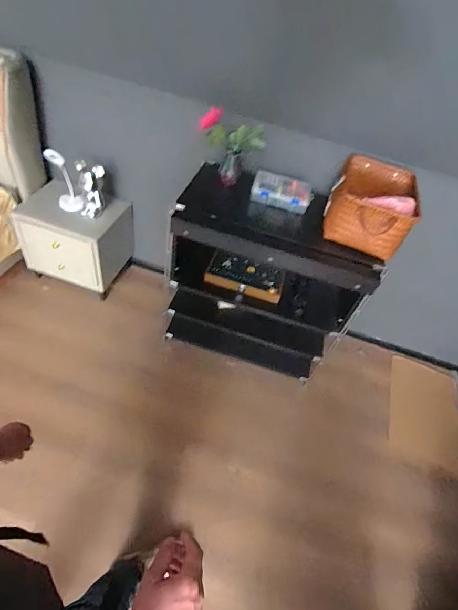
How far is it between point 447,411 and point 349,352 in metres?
0.59

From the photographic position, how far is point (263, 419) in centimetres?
171.5

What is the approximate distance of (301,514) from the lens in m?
1.44

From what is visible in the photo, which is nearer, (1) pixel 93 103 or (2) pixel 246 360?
(1) pixel 93 103

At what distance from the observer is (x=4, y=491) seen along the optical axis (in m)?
1.29

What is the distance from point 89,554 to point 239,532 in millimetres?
574

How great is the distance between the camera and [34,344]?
1.79m

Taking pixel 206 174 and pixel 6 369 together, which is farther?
pixel 6 369

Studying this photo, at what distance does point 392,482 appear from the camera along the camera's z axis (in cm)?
163.2

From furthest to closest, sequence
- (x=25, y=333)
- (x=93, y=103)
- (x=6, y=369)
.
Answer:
(x=25, y=333) → (x=6, y=369) → (x=93, y=103)

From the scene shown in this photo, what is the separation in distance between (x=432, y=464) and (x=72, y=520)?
5.359ft

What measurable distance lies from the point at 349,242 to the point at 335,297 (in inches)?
12.91

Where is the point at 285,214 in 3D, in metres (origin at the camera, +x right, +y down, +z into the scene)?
(0.229, -0.361, 1.381)

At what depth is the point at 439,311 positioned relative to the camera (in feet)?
6.82

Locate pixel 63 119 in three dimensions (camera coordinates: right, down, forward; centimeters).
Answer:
(-74.7, -83.9, 155.6)

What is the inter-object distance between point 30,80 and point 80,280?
0.98 metres

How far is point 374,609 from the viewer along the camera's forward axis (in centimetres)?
121.7

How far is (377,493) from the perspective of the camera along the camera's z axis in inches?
63.03

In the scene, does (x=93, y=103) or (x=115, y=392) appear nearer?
(x=93, y=103)

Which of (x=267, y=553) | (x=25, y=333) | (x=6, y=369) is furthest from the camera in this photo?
(x=25, y=333)

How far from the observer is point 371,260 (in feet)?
4.11

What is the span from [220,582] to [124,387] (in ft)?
3.02

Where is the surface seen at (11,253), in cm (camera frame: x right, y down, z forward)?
(-121.7, -29.0, 192.8)
